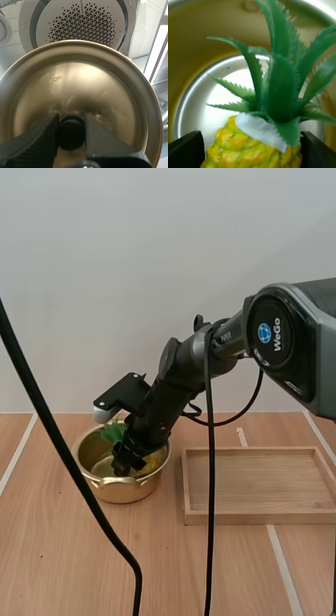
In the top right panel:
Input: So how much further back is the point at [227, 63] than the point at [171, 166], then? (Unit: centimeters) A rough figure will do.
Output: 8
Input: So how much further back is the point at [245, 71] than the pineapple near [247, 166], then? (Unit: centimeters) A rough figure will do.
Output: 8
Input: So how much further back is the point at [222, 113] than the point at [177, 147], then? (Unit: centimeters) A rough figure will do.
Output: 7
